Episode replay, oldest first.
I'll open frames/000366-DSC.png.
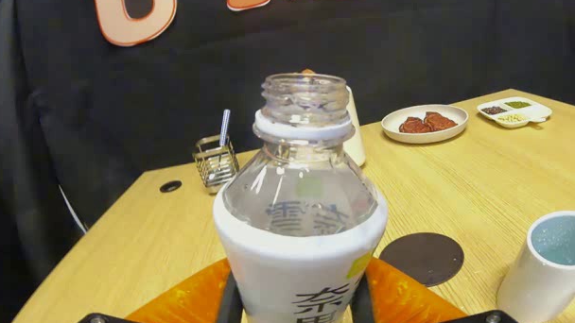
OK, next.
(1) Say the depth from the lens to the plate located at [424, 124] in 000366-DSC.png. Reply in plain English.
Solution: The distance from the camera to the plate located at [424, 124] in 000366-DSC.png is 62.0 centimeters.
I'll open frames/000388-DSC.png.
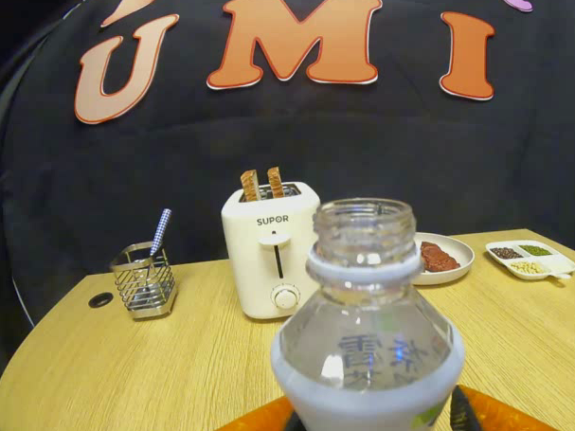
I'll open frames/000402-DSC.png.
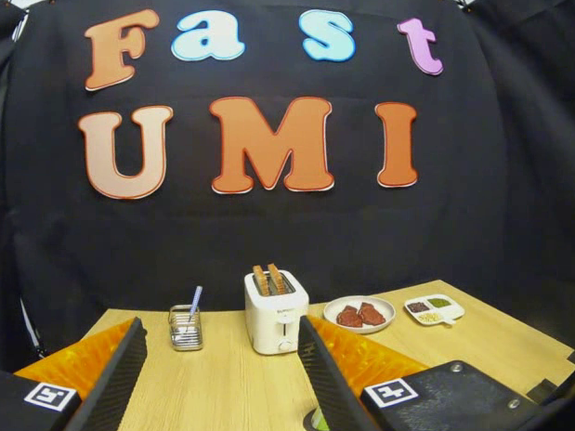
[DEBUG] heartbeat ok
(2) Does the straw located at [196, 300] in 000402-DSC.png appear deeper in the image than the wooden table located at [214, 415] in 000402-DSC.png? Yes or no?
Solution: Yes
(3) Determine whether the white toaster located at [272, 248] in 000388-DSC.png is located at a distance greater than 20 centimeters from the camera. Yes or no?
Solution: Yes
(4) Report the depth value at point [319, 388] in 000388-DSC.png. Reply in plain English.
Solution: As far as I can tell, point [319, 388] in 000388-DSC.png is 7.6 centimeters from the camera.
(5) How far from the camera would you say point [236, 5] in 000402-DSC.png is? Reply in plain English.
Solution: Point [236, 5] in 000402-DSC.png is at a depth of 76.7 centimeters.
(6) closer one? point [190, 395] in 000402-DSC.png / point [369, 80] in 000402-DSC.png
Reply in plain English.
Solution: The nearer to the camera, of point [190, 395] in 000402-DSC.png and point [369, 80] in 000402-DSC.png, is point [190, 395] in 000402-DSC.png.
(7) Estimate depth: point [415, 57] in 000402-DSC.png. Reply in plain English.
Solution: In camera coordinates, point [415, 57] in 000402-DSC.png has a depth of 93.7 centimeters.
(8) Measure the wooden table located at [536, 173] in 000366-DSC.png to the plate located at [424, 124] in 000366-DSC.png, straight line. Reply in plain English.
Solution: The Euclidean distance from the wooden table located at [536, 173] in 000366-DSC.png to the plate located at [424, 124] in 000366-DSC.png measures 30.3 centimeters.
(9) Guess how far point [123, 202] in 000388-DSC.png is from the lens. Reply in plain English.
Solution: Point [123, 202] in 000388-DSC.png lies at roughly 61.7 centimeters from the camera.
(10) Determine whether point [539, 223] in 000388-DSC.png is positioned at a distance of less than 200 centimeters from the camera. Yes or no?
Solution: Yes
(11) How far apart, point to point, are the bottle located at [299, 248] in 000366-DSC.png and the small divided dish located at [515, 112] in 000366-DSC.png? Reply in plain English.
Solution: The bottle located at [299, 248] in 000366-DSC.png and the small divided dish located at [515, 112] in 000366-DSC.png are 71.0 centimeters apart.
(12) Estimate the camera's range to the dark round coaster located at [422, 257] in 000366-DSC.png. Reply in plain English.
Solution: The camera sees the dark round coaster located at [422, 257] in 000366-DSC.png at a depth of 29.6 centimeters.
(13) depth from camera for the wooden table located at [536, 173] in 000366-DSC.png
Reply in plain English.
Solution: Seen from the camera, the wooden table located at [536, 173] in 000366-DSC.png lies at a depth of 35.1 centimeters.
